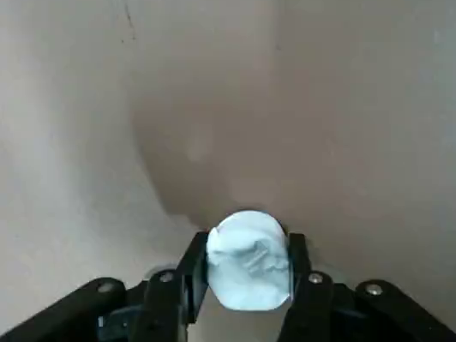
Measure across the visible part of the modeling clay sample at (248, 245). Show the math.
Real size: about 4.3 cm
Edge pixels: (247, 210), (250, 310)
Apparent size = sqrt((250 - 247)^2 + (310 - 210)^2) = 100 px
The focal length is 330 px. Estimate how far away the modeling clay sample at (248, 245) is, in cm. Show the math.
Depth = focal length * real size / apparent size = 330 * 4.3 / 100 = 14.2 cm
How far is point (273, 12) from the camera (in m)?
0.128
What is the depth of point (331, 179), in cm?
15.0
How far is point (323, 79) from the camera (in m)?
0.136
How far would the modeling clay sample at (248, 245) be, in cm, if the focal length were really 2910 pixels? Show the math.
Depth = focal length * real size / apparent size = 2910 * 4.3 / 100 = 125.1 cm
